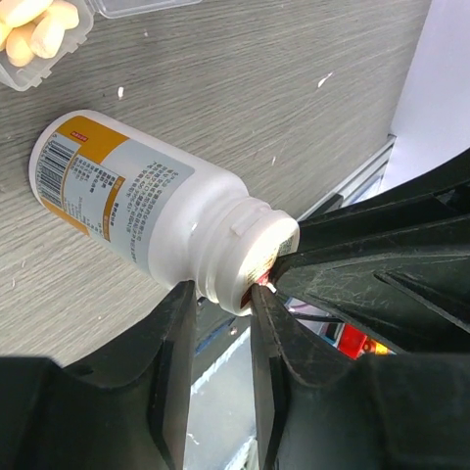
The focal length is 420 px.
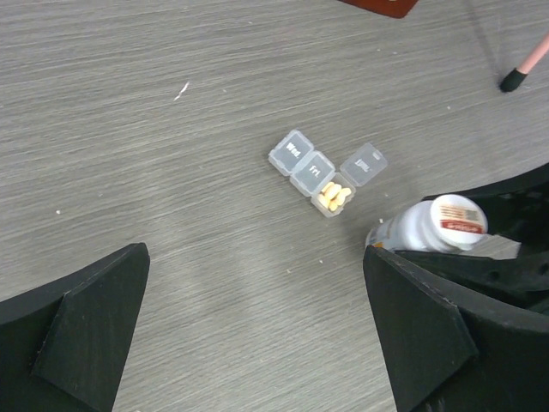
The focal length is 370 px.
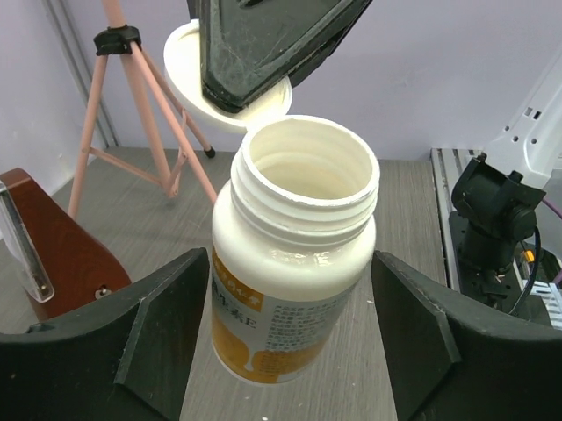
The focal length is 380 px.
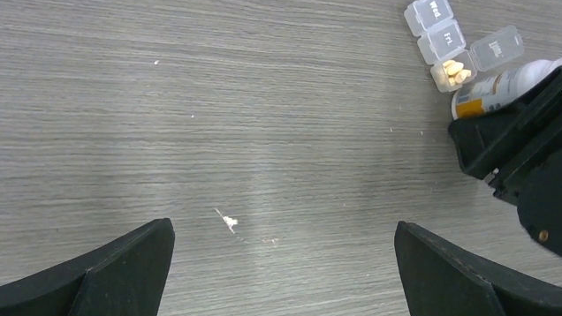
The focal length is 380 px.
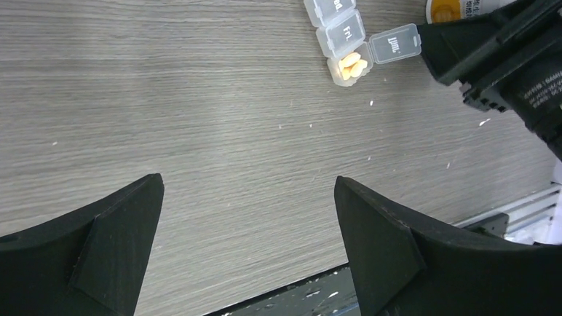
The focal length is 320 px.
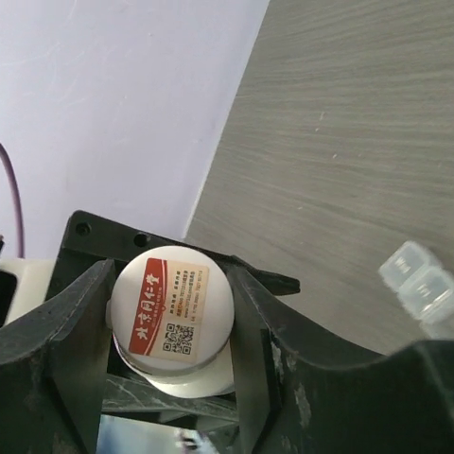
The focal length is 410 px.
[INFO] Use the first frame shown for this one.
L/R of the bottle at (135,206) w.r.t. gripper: Left
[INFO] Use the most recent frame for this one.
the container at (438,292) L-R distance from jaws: 20.2 cm to the right
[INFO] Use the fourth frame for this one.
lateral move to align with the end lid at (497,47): 19.2 cm to the right
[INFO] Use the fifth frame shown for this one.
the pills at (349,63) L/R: Right
